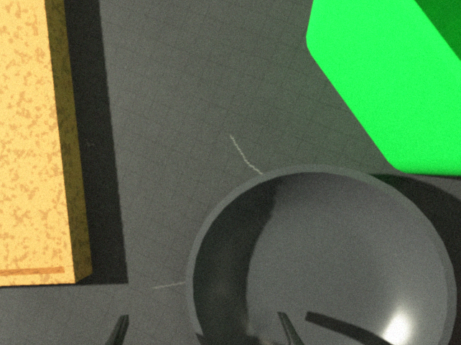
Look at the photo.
Lining my fingers up with the bowl located at <323, 276> takes a sideways move of 51 millimetres right.
The displacement from the fingertips to the spot at <140, 143> in the end-effector frame is 29 millimetres left, 67 millimetres up and 39 millimetres forward.
Relative to where the gripper currently aims, the spot at <199, 185> lies 1 millimetre left and 49 millimetres up.
Centering the tool tip on the spot at <185, 58> calls for a sideways translation of 7 millimetres left.
Along the tool axis, the bowl located at <323, 276> sits beyond the tool tip by 8 millimetres.
In the gripper's forward direction, the gap from the tips to the spot at <185, 58> measures 41 millimetres.
